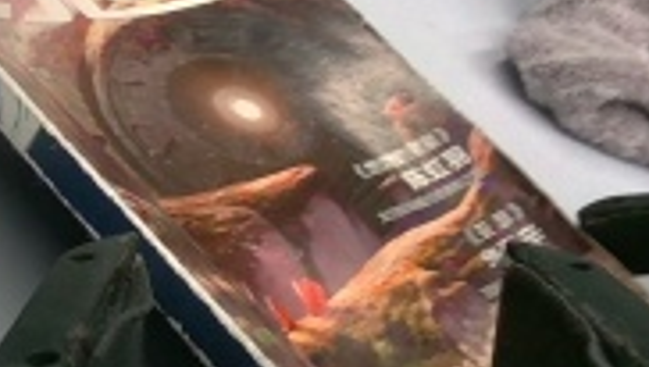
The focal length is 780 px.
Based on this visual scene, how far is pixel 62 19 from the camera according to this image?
0.211 meters

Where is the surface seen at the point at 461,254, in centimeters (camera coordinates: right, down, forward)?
(3.7, 2.0, 21.7)

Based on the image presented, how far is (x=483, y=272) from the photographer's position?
215 mm

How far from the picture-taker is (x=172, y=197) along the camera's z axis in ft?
0.605

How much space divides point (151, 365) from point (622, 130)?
0.758 ft

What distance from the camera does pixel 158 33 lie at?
0.734 feet

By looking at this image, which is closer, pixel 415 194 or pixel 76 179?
pixel 76 179

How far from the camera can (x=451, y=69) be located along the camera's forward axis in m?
0.332

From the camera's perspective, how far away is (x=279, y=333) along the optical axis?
0.554 ft

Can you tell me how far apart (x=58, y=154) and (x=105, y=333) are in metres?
0.061

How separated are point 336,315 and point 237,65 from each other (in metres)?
0.087

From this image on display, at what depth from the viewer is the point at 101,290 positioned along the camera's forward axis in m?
0.084

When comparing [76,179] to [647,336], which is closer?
[647,336]

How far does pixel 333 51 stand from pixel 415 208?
0.064m

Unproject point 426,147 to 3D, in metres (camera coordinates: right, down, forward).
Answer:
(0.031, -0.011, 0.248)

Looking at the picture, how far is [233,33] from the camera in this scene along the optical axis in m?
0.240

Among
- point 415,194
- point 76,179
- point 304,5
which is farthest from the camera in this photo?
point 304,5

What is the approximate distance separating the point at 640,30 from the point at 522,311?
0.857 ft

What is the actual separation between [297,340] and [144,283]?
77 mm

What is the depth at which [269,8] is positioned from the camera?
255 millimetres

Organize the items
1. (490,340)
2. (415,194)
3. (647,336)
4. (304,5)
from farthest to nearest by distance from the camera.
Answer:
1. (304,5)
2. (415,194)
3. (490,340)
4. (647,336)

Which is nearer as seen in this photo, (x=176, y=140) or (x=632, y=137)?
(x=176, y=140)

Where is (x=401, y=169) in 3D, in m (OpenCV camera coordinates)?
(0.022, -0.004, 0.235)
